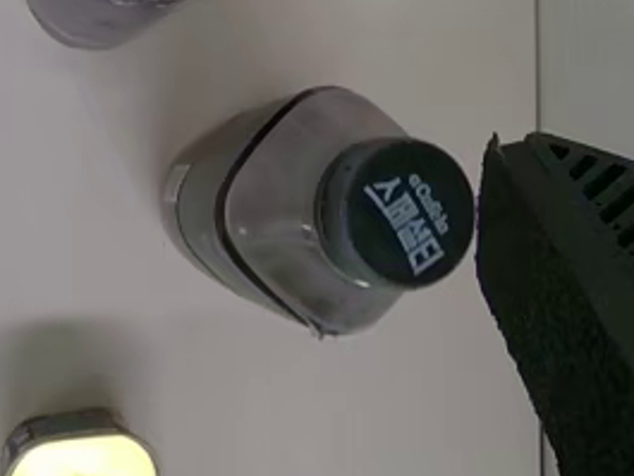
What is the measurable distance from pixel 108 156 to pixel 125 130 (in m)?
0.013

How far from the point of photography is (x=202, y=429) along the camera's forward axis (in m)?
0.401

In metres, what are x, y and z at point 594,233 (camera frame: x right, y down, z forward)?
(0.027, -0.001, 0.097)

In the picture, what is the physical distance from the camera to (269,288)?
28.7cm

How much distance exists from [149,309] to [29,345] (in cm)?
5.0

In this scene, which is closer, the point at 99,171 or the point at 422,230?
the point at 422,230

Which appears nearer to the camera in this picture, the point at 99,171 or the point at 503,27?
the point at 99,171

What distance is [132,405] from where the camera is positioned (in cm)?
39.0

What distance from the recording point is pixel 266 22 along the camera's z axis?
1.319 ft

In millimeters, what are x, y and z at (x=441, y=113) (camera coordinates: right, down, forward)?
(56, -58, 436)

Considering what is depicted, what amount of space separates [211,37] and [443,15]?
0.370 feet

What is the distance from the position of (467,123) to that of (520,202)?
34.3 cm

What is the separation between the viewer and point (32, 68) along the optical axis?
14.41 inches

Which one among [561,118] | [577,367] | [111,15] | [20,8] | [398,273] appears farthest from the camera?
[561,118]

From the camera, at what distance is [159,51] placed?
15.15 inches

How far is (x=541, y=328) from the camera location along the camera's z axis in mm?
101

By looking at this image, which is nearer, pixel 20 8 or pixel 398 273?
pixel 398 273

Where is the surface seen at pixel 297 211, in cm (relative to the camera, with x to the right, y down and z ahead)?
(-0.6, -0.8, 26.5)

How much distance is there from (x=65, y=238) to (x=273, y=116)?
0.130m

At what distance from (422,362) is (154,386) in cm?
12.2

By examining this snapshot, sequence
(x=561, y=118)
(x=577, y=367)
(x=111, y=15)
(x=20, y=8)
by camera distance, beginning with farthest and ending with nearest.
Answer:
1. (x=561, y=118)
2. (x=20, y=8)
3. (x=111, y=15)
4. (x=577, y=367)

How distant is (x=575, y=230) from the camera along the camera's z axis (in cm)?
9.7

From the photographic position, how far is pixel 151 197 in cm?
38.8
